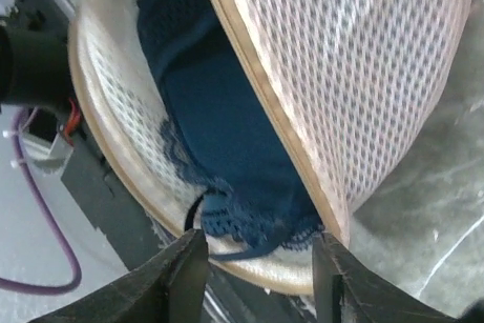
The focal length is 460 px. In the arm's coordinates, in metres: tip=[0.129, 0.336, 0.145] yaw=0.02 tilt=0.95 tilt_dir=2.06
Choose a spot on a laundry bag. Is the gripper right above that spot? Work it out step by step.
Laundry bag: pixel (341, 8)
Where the gripper would land: (296, 232)
Gap right in the picture ≈ 0.019 m
Gap up in the picture ≈ 0.078 m
Picture right, in the arm's axes = (cos(yaw), sin(yaw)) = (cos(0.02), sin(0.02)) = (1.000, 0.020)
Picture up, in the arm's axes = (-sin(yaw), cos(yaw)) = (-0.020, 1.000)
Move = gap right · picture right + gap up · picture up = 0.019 · (1.000, 0.020) + 0.078 · (-0.020, 1.000) = (0.017, 0.078) m
Goal = tip + move = (0.129, 0.336) + (0.017, 0.078) = (0.146, 0.414) m
Length of the move = √(0.017² + 0.078²) = 0.080 m
Lined up (within 0.02 m)? 0.080 ≥ 0.02, so no
